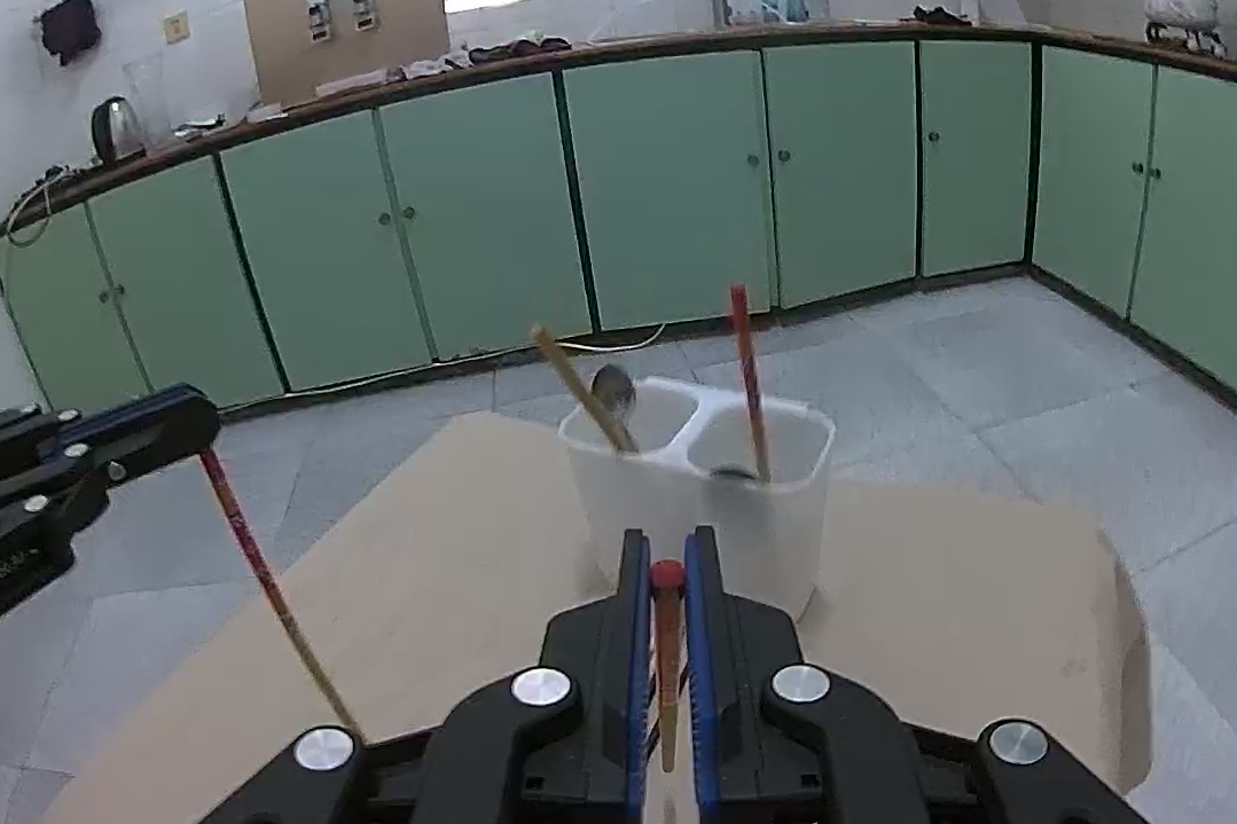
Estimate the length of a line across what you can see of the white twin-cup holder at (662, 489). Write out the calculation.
Physical size ≈ 14.2 cm
Edges: (572, 470), (823, 514)
Size in pixels = √((823 - 572)² + (514 - 470)²) = 255 px
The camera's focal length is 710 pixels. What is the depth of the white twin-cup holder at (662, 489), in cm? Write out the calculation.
Distance from the camera = focal length × physical size / size in pixels = 710 × 14.2 / 255 = 39.5 cm
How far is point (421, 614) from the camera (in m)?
0.439
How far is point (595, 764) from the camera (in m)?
0.069
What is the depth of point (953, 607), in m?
0.396
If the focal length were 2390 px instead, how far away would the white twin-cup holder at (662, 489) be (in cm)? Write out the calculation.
Distance from the camera = focal length × physical size / size in pixels = 2390 × 14.2 / 255 = 133.1 cm
